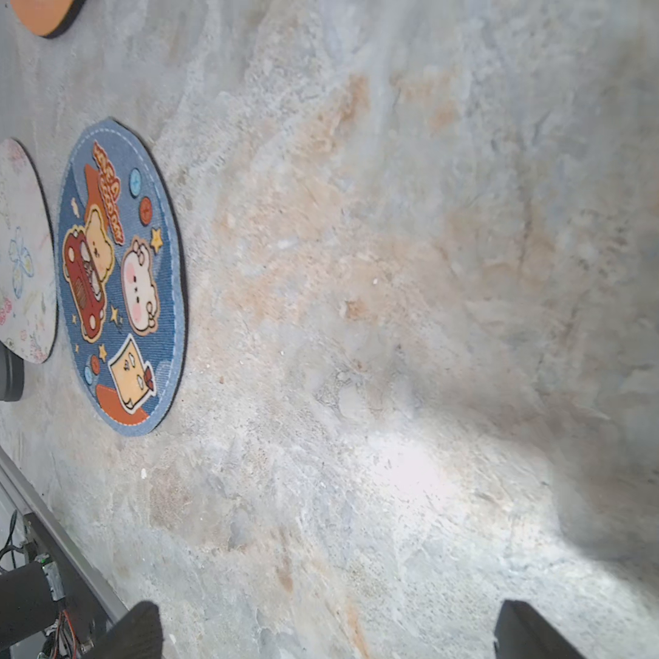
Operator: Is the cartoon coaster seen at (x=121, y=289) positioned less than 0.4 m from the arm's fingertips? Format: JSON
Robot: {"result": true}
